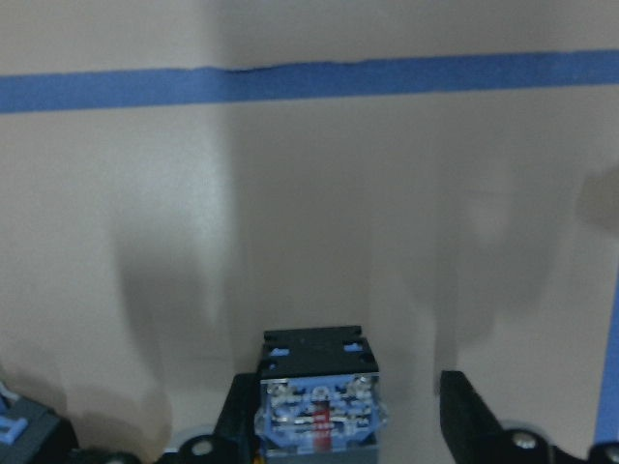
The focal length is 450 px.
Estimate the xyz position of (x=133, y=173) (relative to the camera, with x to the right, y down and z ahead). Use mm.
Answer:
(-53, -18, 132)

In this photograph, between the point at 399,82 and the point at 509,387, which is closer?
the point at 399,82

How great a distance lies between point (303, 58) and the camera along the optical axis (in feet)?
0.42

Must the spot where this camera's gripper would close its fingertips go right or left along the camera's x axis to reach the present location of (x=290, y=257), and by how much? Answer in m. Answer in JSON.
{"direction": "left", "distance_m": 0.019}

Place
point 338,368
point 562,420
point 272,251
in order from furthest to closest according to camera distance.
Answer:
point 562,420 → point 272,251 → point 338,368

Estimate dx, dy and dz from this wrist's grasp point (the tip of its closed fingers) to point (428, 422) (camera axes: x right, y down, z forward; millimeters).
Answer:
(30, 11, 2)

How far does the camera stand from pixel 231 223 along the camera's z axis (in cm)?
13.8

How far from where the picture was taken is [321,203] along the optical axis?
139 millimetres

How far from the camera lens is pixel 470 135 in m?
0.14

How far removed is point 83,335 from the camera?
14.4 centimetres

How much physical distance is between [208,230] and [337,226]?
4.0 cm

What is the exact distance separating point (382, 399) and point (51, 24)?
0.506 feet

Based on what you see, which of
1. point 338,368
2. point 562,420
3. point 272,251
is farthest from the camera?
point 562,420

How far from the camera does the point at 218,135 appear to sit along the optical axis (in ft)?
0.43

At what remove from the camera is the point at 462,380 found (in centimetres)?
14.2

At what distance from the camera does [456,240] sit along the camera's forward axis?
0.476 feet

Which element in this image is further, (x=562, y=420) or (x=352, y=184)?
(x=562, y=420)

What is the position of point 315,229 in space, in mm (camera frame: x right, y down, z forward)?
(1, -1, 141)

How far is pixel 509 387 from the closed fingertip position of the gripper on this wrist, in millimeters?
58

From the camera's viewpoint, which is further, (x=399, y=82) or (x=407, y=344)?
(x=407, y=344)

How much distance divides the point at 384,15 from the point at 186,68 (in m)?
0.06

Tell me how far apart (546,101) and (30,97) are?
15.1 centimetres

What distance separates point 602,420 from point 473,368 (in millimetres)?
58

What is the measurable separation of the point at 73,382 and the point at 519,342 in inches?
5.98

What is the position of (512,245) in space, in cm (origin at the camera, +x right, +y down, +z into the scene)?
(6.6, 0.4, 14.7)

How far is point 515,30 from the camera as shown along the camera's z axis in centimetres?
13.0
